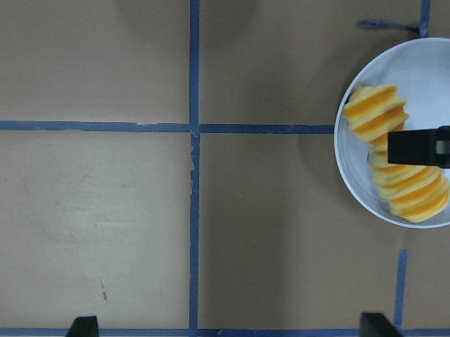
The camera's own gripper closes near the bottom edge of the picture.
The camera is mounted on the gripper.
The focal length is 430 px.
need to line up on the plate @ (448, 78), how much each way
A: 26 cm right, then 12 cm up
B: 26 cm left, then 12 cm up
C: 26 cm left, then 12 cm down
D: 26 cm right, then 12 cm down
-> A
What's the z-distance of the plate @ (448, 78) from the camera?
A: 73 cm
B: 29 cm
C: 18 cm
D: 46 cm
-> D
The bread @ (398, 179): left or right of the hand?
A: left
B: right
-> B
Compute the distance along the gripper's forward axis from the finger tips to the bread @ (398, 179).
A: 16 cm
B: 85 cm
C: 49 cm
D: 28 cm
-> D
